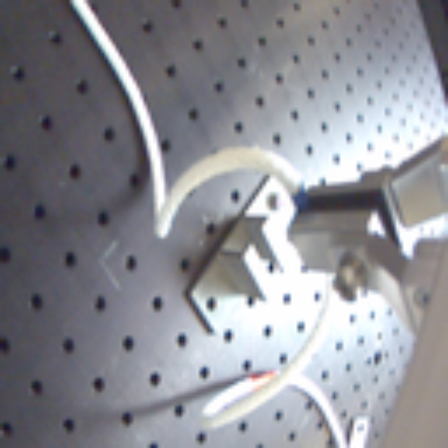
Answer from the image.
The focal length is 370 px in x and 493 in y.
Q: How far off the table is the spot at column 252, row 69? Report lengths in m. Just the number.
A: 0.00
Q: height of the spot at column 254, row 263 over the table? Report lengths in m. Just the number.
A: 0.03
